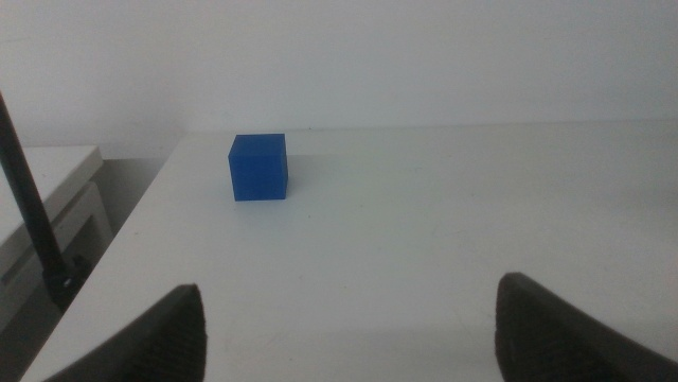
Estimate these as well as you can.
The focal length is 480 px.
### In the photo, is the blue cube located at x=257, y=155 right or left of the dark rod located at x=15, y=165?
Right.

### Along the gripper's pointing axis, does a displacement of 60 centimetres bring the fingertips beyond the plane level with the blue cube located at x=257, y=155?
Yep.

